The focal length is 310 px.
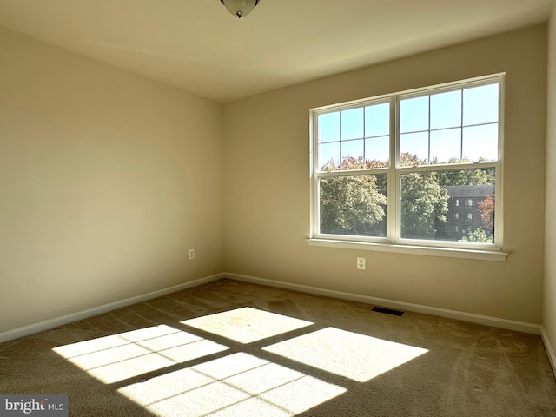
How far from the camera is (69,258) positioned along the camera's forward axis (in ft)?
9.32

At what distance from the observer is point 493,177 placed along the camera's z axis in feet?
8.91

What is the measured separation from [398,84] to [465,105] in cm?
65

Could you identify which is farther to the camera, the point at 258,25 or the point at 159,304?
the point at 159,304

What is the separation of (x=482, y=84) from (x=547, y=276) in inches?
66.8

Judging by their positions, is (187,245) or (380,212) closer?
(380,212)

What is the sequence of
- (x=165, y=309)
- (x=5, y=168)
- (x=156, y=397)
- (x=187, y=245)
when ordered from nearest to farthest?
(x=156, y=397) → (x=5, y=168) → (x=165, y=309) → (x=187, y=245)

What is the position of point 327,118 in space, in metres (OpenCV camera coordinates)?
(0.58, -1.07, 3.64)

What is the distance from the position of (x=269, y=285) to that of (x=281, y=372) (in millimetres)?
2035

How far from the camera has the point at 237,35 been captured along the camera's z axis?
2.60m

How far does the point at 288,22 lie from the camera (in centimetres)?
241

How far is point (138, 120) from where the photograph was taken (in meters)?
3.38

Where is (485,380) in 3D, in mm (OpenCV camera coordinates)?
(1296, 1073, 1912)

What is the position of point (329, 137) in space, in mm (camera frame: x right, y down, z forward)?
(613, -840, 3625)

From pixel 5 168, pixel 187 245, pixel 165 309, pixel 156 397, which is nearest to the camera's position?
pixel 156 397

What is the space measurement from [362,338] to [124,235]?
2.58m

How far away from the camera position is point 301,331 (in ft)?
8.71

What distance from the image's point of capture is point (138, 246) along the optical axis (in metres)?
3.42

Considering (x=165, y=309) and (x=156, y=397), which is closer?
(x=156, y=397)

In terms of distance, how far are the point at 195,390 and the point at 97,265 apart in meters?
1.88

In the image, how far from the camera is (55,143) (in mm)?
2732

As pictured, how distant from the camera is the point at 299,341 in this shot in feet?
8.05

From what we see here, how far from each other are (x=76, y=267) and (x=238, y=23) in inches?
103
